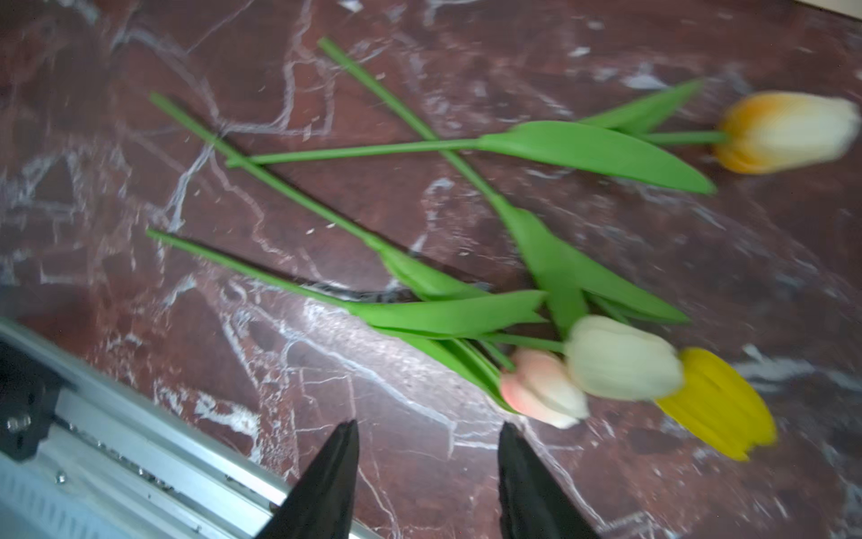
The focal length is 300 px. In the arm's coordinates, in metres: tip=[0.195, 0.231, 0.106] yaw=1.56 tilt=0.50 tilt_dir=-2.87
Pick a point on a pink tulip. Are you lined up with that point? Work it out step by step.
Pink tulip: at (540, 391)
Where the gripper would land: (446, 360)
Offset right in the image ≈ 0.048 m
Offset up in the image ≈ -0.008 m
Image right, in the arm's axes = (cos(yaw), sin(yaw)) = (cos(1.56), sin(1.56)) = (0.011, 1.000)
Image up, in the arm's axes = (-sin(yaw), cos(yaw)) = (-1.000, 0.011)
Move = offset right · image right + offset up · image up = 0.048 · (0.011, 1.000) + (-0.008) · (-1.000, 0.011) = (0.009, 0.048) m
New position = tip + move = (0.195, 0.231) + (0.009, 0.048) = (0.204, 0.279) m
Length of the move = √(0.009² + 0.048²) = 0.049 m
Lined up (within 0.02 m)? 0.049 ≥ 0.02, so no
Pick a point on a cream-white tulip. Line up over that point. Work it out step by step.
Cream-white tulip: at (624, 364)
Where the gripper would land: (446, 360)
Offset right in the image ≈ 0.084 m
Offset up in the image ≈ 0.009 m
Image right, in the arm's axes = (cos(yaw), sin(yaw)) = (cos(1.56), sin(1.56)) = (0.011, 1.000)
Image up, in the arm's axes = (-sin(yaw), cos(yaw)) = (-1.000, 0.011)
Move = offset right · image right + offset up · image up = 0.084 · (0.011, 1.000) + 0.009 · (-1.000, 0.011) = (-0.008, 0.084) m
New position = tip + move = (0.195, 0.231) + (-0.008, 0.084) = (0.187, 0.315) m
Length of the move = √((-0.008)² + 0.084²) = 0.084 m
Lined up before the move (within 0.02 m)? 0.084 ≥ 0.02, so no
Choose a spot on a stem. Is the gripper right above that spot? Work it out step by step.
Stem: at (468, 143)
Where the gripper would land: (446, 360)
Offset right in the image ≈ 0.012 m
Offset up in the image ≈ 0.121 m
Image right, in the arm's axes = (cos(yaw), sin(yaw)) = (cos(1.56), sin(1.56)) = (0.011, 1.000)
Image up, in the arm's axes = (-sin(yaw), cos(yaw)) = (-1.000, 0.011)
Move = offset right · image right + offset up · image up = 0.012 · (0.011, 1.000) + 0.121 · (-1.000, 0.011) = (-0.121, 0.013) m
New position = tip + move = (0.195, 0.231) + (-0.121, 0.013) = (0.074, 0.244) m
Length of the move = √((-0.121)² + 0.013²) = 0.122 m
Lined up (within 0.02 m)? 0.122 ≥ 0.02, so no
